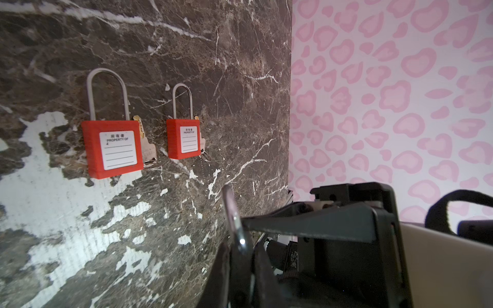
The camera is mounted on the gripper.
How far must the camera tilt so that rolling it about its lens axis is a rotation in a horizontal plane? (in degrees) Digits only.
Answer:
60
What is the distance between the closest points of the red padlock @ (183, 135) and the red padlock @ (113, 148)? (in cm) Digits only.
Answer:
4
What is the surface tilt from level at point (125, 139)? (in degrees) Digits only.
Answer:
1
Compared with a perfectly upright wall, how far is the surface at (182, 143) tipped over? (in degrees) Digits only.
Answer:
85
